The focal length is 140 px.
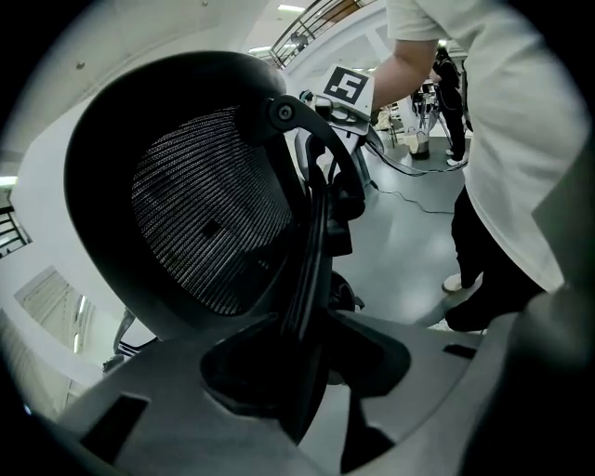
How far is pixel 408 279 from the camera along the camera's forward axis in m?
0.831

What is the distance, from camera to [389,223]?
1221 mm

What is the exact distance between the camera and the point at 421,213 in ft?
3.519

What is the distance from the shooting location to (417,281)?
2.564ft

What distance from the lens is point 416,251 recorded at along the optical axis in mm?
915

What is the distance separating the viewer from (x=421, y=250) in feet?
2.921

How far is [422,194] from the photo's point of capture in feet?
3.870

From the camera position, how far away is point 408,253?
0.945 meters

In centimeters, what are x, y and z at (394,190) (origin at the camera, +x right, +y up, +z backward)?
(114.1, 57.0, -144.3)

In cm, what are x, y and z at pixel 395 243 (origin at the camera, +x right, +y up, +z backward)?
(82.6, -4.8, -106.5)

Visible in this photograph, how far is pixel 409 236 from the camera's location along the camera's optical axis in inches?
40.21
